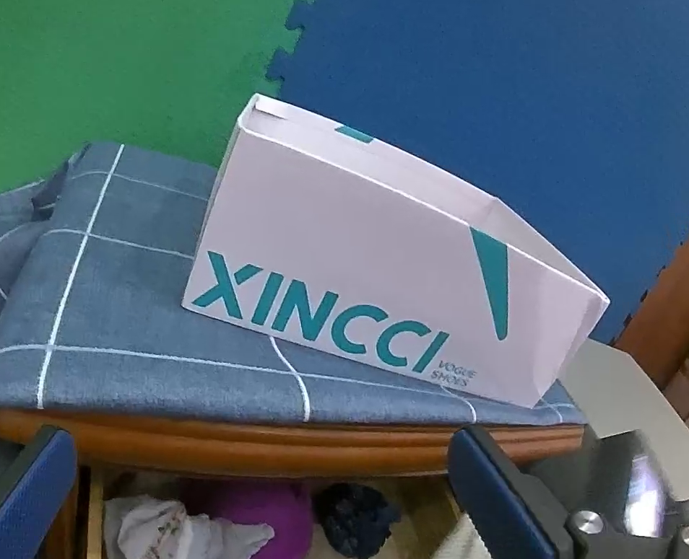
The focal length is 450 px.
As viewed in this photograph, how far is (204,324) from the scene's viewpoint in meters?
0.251

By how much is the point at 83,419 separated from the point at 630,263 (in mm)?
1028

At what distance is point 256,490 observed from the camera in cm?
32.8

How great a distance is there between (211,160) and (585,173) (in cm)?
63.0

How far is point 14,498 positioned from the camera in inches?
2.48

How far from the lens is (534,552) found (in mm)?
68

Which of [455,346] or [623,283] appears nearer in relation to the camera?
[455,346]

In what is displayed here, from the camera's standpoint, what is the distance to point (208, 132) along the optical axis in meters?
0.548

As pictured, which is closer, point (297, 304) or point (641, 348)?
point (297, 304)

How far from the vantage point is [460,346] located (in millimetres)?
295

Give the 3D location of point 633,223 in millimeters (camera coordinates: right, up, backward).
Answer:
(613, 121, -787)

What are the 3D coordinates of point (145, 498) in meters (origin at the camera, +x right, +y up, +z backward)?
(-0.150, -0.173, -0.292)

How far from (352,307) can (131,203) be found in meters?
0.213

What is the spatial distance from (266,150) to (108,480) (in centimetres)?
29.5

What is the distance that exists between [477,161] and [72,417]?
640 mm

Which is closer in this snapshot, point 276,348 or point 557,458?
point 276,348

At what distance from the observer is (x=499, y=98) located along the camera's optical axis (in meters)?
0.604

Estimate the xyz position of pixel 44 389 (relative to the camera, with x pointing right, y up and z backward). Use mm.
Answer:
(-125, -47, -153)

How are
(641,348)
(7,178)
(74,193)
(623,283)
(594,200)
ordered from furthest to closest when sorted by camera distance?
(641,348) → (623,283) → (594,200) → (7,178) → (74,193)

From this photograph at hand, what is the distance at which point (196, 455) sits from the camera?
0.633 feet

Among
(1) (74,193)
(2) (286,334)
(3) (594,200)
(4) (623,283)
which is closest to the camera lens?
(2) (286,334)

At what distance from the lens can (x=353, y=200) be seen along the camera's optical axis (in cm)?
23.5

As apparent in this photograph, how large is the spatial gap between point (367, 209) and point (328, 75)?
1.270 feet
